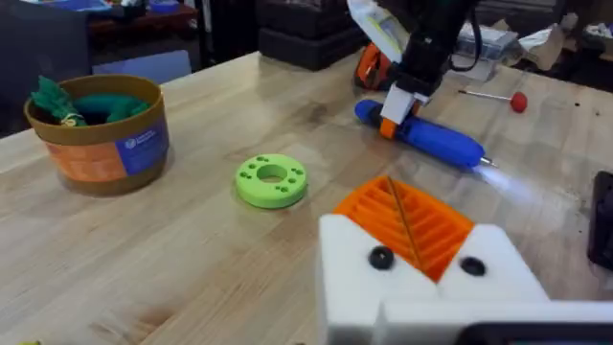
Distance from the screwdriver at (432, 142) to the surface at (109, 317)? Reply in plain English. Looks like 436 mm.
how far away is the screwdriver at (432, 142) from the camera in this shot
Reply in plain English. 498 mm, roughly.
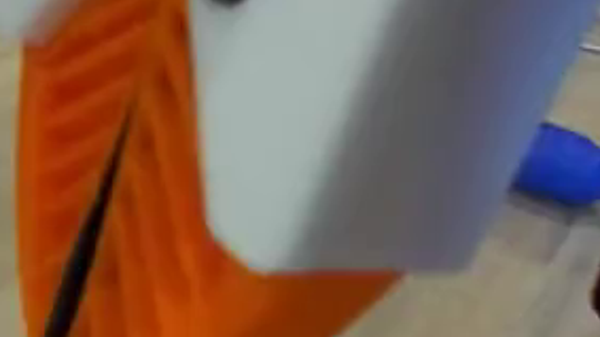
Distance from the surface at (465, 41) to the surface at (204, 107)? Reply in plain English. Looks like 30 mm.
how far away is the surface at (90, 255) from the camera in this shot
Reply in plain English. 101 mm, roughly.
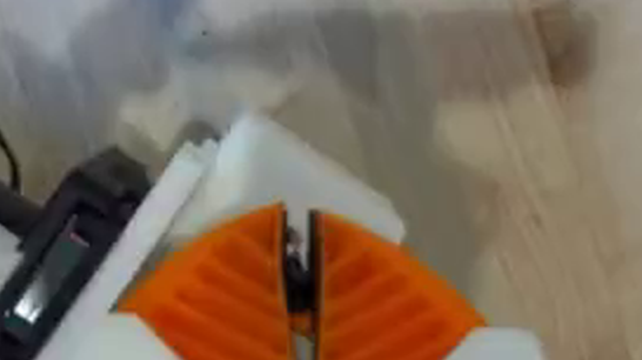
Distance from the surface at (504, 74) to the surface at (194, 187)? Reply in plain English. Looks like 221 mm.
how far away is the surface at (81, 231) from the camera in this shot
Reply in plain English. 206 mm, roughly.
